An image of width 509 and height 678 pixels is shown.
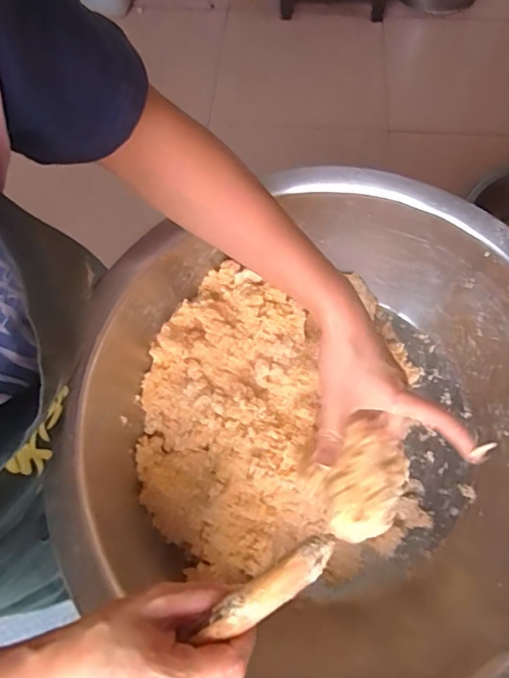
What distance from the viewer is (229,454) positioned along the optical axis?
1.611 feet

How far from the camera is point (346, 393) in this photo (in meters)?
0.390

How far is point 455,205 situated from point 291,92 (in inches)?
60.51

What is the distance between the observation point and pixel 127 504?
0.487m

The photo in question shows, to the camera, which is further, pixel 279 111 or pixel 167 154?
pixel 279 111

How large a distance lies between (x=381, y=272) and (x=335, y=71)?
1419 millimetres

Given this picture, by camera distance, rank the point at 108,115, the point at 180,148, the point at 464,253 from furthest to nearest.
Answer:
the point at 464,253 → the point at 180,148 → the point at 108,115

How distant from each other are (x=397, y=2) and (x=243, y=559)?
2030 mm

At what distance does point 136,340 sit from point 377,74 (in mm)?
1534

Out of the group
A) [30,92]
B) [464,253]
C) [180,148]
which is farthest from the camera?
[464,253]

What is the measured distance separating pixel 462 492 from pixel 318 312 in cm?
27.8

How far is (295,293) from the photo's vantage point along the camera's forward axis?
39.3cm

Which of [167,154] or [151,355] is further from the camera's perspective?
[151,355]

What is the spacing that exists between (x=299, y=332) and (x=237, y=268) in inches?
3.62

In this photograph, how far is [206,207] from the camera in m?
0.390

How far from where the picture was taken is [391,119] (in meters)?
1.596

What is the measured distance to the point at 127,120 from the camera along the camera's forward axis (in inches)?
12.35

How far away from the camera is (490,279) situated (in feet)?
1.634

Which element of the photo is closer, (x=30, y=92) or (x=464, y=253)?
(x=30, y=92)

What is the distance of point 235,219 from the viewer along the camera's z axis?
0.389m

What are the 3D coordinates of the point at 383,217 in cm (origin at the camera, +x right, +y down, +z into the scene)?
(13.7, -13.0, 52.6)

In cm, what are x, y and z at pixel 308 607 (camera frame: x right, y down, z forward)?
(5.2, 24.3, 51.0)

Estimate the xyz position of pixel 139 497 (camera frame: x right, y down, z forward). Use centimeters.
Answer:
(-10.1, 13.8, 49.9)
